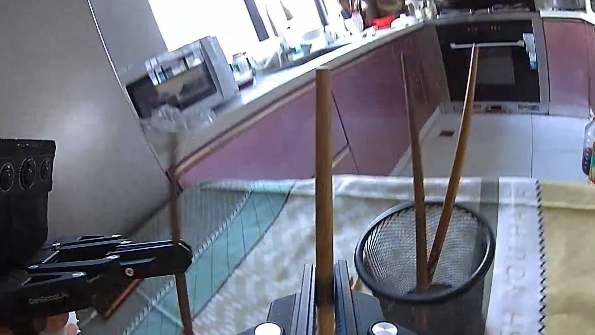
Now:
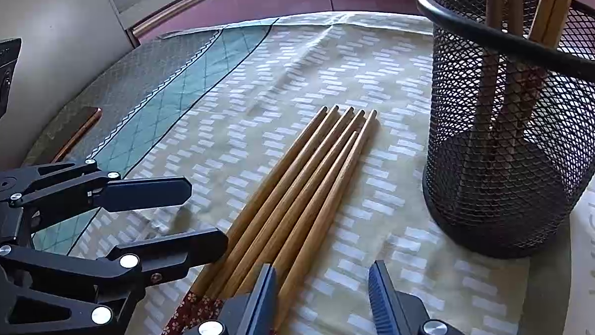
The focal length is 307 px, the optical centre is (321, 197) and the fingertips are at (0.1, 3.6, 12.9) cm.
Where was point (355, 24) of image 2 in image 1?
[350, 193]
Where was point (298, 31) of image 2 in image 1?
[309, 200]
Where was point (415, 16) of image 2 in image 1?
[394, 179]
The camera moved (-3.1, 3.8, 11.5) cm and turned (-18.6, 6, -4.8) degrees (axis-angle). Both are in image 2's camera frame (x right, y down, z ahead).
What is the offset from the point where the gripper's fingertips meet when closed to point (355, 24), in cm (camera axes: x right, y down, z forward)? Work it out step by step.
Same point in image 1: (350, 193)
Lens distortion: too large to triangulate
Depth by eye ≈ 26.8 cm
Right of the camera ≈ 3.4 cm
Down from the camera ≈ -17.2 cm
From the fingertips = (right, down, depth) - fingertips = (3.4, -17.2, 26.8) - (0.1, 3.6, 12.9) = (3.3, -20.8, 13.9) cm
Between the fingers? no
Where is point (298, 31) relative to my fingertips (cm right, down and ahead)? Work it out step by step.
Same point in image 1: (309, 200)
Lens distortion: too large to triangulate
Depth by eye ≈ 28.9 cm
Right of the camera ≈ -2.5 cm
Down from the camera ≈ -17.5 cm
From the fingertips = (right, down, depth) - fingertips = (-2.5, -17.5, 28.9) - (0.1, 3.6, 12.9) = (-2.6, -21.1, 16.0) cm
Between the fingers? no
